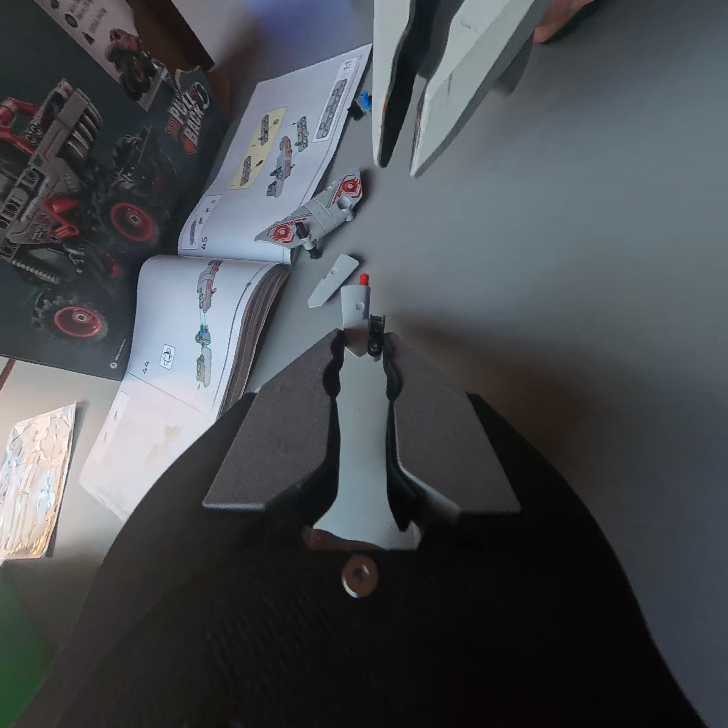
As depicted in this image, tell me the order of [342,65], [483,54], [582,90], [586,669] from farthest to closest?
[342,65], [582,90], [483,54], [586,669]

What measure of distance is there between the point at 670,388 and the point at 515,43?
0.436 feet

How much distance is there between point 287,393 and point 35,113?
25.3 cm

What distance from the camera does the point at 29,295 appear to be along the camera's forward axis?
0.629 feet

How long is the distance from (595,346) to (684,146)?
98 millimetres

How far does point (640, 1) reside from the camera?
0.160 meters

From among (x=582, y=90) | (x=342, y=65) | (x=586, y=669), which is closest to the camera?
(x=586, y=669)

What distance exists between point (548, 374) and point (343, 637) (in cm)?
12.3

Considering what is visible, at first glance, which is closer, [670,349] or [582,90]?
[670,349]

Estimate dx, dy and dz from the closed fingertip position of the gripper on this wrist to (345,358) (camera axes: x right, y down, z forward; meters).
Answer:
(-0.010, 0.012, 0.019)

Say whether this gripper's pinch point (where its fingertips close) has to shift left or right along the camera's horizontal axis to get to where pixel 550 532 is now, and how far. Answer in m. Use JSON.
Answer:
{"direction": "right", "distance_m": 0.037}

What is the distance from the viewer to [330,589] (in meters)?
0.048

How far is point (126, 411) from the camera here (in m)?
0.231

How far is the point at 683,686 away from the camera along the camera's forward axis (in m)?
0.092

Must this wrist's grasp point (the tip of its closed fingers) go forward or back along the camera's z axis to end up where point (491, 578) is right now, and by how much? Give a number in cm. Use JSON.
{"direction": "back", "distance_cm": 10.2}

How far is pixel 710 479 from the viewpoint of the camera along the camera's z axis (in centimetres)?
10.2

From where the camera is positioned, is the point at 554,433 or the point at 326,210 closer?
the point at 554,433

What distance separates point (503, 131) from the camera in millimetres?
172

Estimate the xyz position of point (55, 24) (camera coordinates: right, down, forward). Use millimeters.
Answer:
(-188, -207, 186)

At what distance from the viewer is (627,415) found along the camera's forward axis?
0.115 metres

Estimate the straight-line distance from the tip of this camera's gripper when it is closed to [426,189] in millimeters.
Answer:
102

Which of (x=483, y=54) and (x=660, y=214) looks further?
(x=660, y=214)

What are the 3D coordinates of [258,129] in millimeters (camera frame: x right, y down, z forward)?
(-95, -210, 273)

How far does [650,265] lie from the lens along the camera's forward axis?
0.126m

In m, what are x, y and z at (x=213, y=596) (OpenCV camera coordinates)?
(-0.023, 0.036, 0.048)

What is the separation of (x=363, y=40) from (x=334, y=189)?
161 mm

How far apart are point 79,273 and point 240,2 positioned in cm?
40.8
